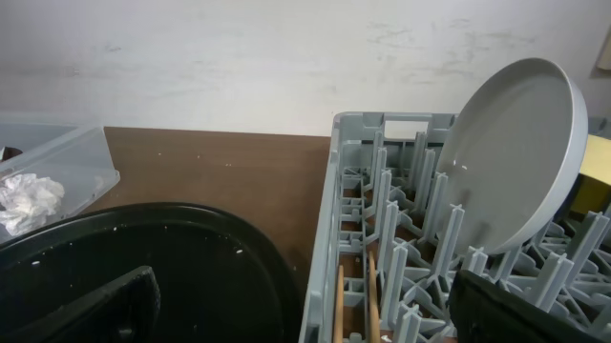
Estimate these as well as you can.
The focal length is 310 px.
The surface at column 592, row 276 is at a depth of 28.7cm.
In terms of distance to the camera, between the surface at column 263, row 311 and the surface at column 26, row 251 the larger belongs to the surface at column 26, row 251.
Between the surface at column 410, row 252 and the surface at column 185, row 208, the one more in the foreground is the surface at column 410, row 252.
Measured from the camera, the surface at column 158, row 281 is 31.3cm away.
The camera depth at the surface at column 230, row 262 is 33.2cm.
distance from the surface at column 158, row 281 to the surface at column 26, row 251 is roughly 16.6cm
